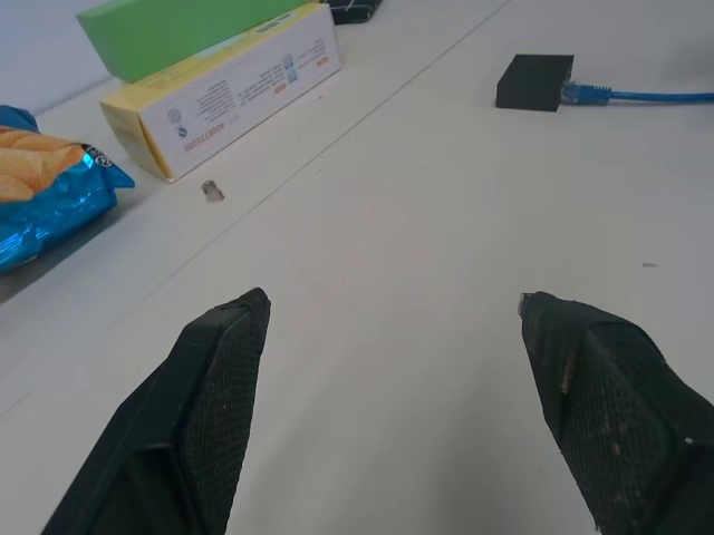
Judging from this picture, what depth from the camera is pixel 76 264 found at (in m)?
0.303

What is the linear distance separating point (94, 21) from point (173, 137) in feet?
0.325

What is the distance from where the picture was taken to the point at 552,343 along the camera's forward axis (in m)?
0.084

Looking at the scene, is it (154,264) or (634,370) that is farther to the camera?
(154,264)

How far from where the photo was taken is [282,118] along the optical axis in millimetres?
394

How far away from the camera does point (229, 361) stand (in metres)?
0.076

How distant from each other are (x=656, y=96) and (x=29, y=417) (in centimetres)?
41.6

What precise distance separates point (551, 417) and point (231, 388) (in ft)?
0.201

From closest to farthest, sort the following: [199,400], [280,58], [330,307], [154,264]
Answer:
[199,400] < [330,307] < [154,264] < [280,58]

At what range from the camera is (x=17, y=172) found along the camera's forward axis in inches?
11.01

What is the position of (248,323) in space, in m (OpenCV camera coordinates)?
(-0.022, 0.011, 0.088)

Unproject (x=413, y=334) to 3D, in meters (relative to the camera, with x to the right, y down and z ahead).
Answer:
(0.025, 0.029, 0.194)

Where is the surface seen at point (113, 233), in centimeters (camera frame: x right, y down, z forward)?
(-17.9, -2.7, 32.0)

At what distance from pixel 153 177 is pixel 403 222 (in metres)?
0.231

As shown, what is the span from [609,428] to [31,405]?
26.2 cm

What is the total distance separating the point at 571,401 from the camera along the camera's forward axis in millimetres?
77

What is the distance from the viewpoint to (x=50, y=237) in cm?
29.7

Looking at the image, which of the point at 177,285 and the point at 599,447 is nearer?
the point at 599,447

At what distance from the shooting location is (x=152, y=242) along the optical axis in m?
0.302

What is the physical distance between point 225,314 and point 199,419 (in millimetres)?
26

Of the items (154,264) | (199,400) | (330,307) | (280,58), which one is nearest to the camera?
(199,400)

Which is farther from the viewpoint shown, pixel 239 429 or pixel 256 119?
pixel 256 119

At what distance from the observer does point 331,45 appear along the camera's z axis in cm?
42.5
